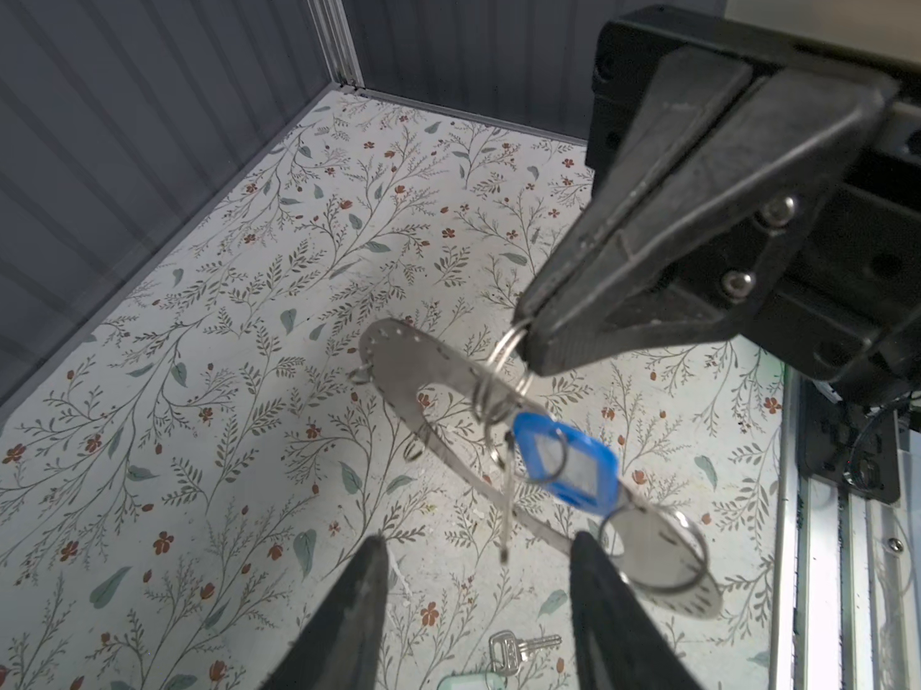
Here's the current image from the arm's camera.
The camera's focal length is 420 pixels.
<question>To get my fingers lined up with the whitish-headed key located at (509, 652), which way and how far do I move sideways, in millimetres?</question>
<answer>27 millimetres right</answer>
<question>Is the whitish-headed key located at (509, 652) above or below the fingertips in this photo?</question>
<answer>below</answer>
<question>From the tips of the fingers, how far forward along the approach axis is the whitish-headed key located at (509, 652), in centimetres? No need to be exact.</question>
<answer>11 centimetres</answer>
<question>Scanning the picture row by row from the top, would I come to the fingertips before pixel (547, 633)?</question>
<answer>yes</answer>
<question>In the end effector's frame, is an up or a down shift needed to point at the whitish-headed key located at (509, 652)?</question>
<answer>down</answer>
